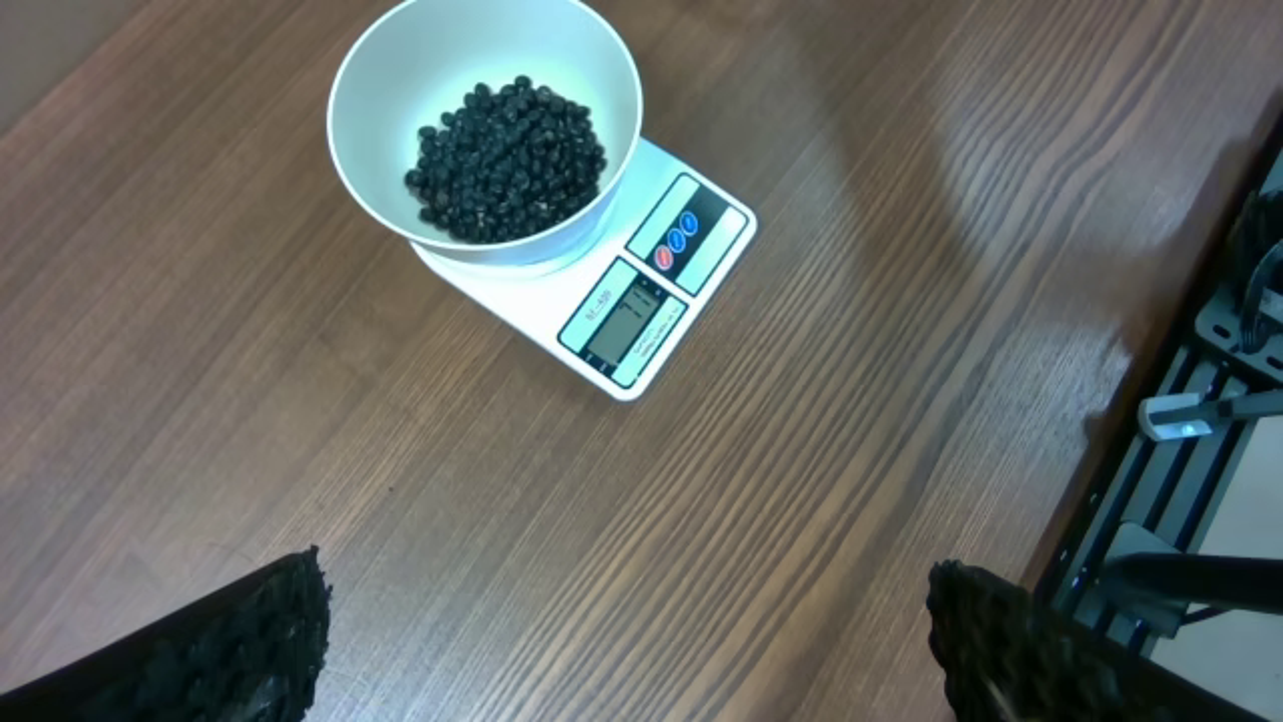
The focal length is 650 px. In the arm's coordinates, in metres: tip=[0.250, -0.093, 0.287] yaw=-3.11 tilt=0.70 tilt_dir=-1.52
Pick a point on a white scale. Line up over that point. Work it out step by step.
White scale: pixel (608, 307)
Going straight down, the gripper lands at: (650, 544)
Error right in the image ≈ -0.027 m
Error up in the image ≈ 0.141 m
Image right, in the arm's axes = (cos(yaw), sin(yaw)) = (cos(-3.11), sin(-3.11)) = (-1.000, -0.032)
Image up, in the arm's axes = (-sin(yaw), cos(yaw)) = (0.032, -1.000)
Move = error right · image right + error up · image up = -0.027 · (-1.000, -0.032) + 0.141 · (0.032, -1.000) = (0.032, -0.140) m
Target = tip + move = (0.250, -0.093) + (0.032, -0.140) = (0.282, -0.233) m
Length of the move = √(0.032² + (-0.140)²) = 0.144 m
Lined up already (within 0.02 m)? 0.144 ≥ 0.02, so no
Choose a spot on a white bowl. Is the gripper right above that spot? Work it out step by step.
White bowl: pixel (444, 47)
Going straight down, the gripper lands at: (650, 544)
Error right in the image ≈ -0.125 m
Error up in the image ≈ 0.286 m
Image right, in the arm's axes = (cos(yaw), sin(yaw)) = (cos(-3.11), sin(-3.11)) = (-1.000, -0.032)
Image up, in the arm's axes = (-sin(yaw), cos(yaw)) = (0.032, -1.000)
Move = error right · image right + error up · image up = -0.125 · (-1.000, -0.032) + 0.286 · (0.032, -1.000) = (0.134, -0.282) m
Target = tip + move = (0.250, -0.093) + (0.134, -0.282) = (0.384, -0.375) m
Length of the move = √(0.134² + (-0.282)²) = 0.312 m
Lined up (within 0.02 m)? 0.312 ≥ 0.02, so no
